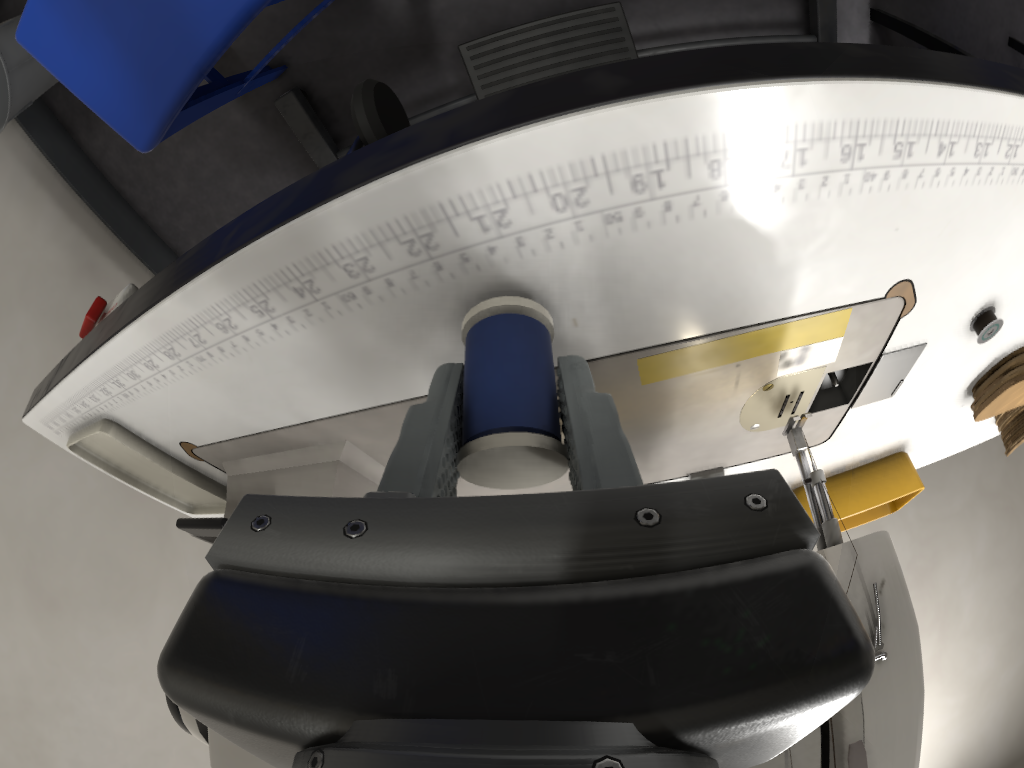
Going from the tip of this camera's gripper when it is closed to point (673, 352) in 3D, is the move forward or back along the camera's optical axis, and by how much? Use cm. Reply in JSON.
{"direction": "forward", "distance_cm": 2.7}

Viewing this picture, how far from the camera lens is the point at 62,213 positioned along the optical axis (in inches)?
23.44

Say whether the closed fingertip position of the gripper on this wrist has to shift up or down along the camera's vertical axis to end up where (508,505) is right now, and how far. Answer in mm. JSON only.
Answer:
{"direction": "down", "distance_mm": 22}

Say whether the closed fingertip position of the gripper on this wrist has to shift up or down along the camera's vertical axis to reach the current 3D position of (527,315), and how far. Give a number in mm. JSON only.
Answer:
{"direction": "up", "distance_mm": 23}

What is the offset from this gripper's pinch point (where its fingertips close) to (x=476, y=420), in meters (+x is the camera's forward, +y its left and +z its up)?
(-0.037, 0.010, -0.011)

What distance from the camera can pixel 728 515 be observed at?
66 millimetres

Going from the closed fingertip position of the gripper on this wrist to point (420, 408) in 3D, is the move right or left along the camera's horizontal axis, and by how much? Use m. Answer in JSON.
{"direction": "left", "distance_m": 0.028}

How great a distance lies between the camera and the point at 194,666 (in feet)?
0.140

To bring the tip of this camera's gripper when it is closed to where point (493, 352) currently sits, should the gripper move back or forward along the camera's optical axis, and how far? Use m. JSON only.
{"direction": "back", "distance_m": 0.027}

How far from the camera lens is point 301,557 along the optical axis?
2.54 inches

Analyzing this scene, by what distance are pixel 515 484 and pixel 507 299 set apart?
0.203ft

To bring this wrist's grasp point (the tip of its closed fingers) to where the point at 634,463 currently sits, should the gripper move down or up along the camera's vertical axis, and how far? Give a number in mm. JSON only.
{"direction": "down", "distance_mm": 20}

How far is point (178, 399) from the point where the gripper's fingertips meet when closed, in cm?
20.9

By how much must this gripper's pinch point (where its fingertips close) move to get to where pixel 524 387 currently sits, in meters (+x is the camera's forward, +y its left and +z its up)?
(-0.035, -0.004, -0.002)

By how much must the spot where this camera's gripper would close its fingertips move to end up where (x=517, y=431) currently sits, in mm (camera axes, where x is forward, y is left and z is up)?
(-42, -1, -14)

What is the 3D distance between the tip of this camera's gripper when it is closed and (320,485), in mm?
169

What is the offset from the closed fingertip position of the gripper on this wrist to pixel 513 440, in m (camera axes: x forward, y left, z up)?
(-0.047, 0.000, -0.016)

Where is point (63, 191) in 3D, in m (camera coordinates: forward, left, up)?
(0.589, 1.101, 0.473)

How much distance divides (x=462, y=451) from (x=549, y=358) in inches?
1.70

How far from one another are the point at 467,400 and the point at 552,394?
0.087 ft
